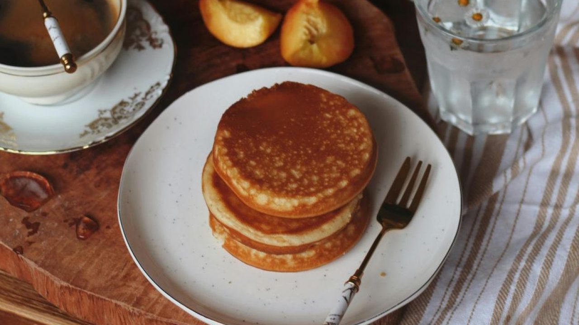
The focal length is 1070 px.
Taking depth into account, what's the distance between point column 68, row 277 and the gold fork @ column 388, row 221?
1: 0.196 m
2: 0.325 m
1

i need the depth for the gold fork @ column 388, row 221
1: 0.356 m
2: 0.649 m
2

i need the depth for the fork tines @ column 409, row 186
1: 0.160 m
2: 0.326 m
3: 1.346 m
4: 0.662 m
4

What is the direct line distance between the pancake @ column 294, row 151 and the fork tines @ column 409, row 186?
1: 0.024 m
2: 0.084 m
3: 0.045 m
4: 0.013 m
2

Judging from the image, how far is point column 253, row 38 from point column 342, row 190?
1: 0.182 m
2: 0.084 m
1

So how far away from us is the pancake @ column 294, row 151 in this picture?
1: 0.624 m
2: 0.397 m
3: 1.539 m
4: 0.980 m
1

